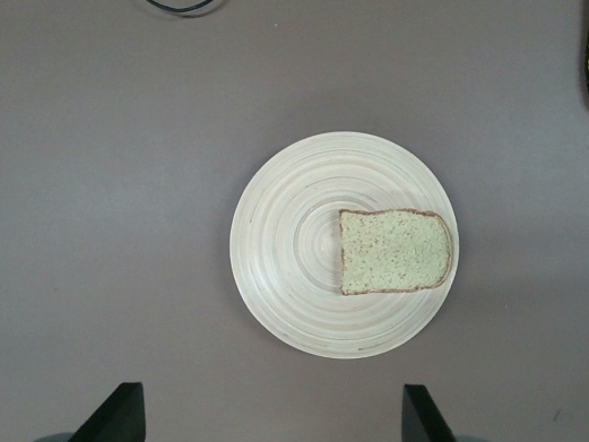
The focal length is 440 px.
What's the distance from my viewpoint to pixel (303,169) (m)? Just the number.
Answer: 0.59
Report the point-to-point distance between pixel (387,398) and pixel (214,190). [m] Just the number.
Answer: 0.39
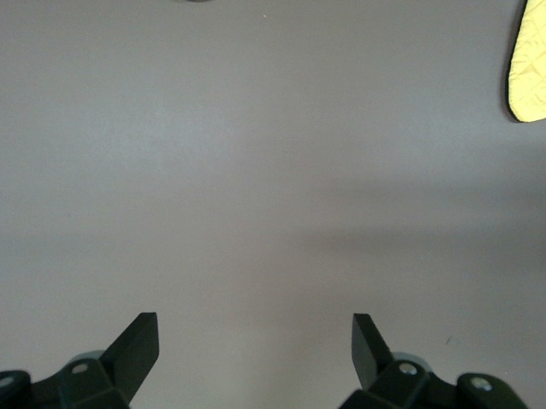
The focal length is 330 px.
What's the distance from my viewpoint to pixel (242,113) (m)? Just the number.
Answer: 0.57
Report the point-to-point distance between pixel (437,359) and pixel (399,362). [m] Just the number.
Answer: 0.65
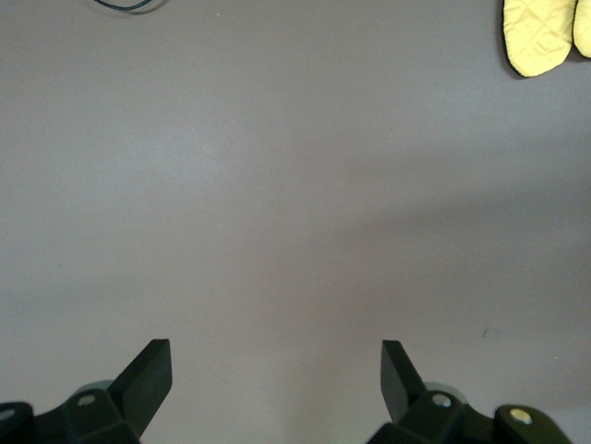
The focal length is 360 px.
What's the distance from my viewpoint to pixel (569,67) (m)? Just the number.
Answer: 0.54
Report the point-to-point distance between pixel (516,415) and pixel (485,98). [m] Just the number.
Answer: 0.57
